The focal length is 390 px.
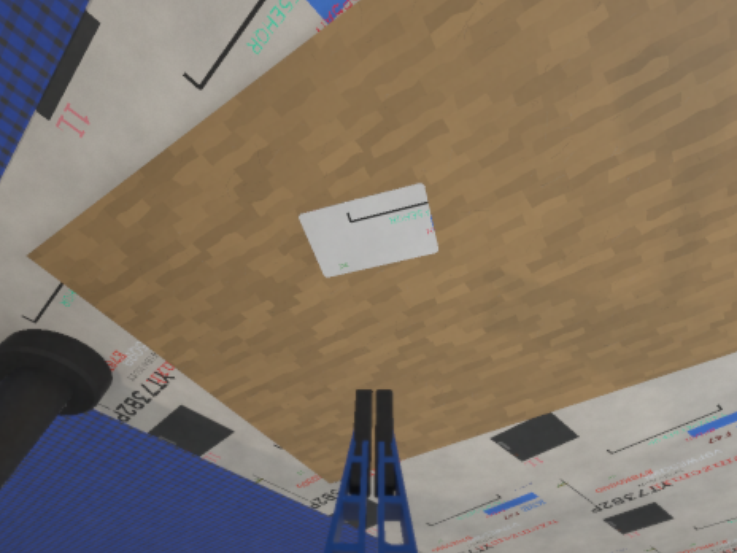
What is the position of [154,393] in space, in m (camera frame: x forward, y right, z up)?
(0.378, -0.204, -0.111)

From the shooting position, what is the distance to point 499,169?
0.237 metres

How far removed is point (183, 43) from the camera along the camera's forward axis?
206 millimetres

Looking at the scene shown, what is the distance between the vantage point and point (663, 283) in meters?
0.284

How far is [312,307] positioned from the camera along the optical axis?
0.307 meters

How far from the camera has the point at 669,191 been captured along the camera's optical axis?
24.2 cm

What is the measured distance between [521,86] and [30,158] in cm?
29.9

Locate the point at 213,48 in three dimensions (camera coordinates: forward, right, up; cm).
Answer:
(20.7, -8.3, 12.2)

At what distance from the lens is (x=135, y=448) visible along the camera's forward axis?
2.031 m

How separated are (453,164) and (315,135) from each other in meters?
0.086

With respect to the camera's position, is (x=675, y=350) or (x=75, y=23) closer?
(x=675, y=350)

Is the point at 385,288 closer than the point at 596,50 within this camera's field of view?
No

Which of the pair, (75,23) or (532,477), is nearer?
(532,477)

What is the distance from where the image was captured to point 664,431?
0.395 metres

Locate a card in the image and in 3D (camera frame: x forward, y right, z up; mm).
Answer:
[370,231], at (265, 2, 31)

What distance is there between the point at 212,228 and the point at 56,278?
0.138 meters

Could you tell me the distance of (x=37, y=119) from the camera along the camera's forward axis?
23.2 cm

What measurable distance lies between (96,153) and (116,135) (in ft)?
0.066
